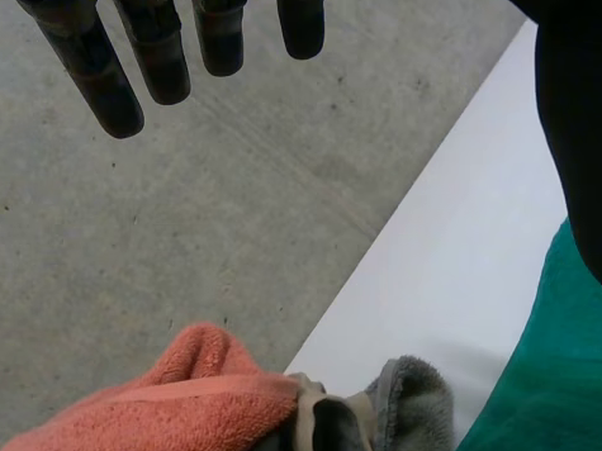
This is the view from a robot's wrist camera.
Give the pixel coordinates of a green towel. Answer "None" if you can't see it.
(596,436)
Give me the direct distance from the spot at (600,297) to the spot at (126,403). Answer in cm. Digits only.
25.6
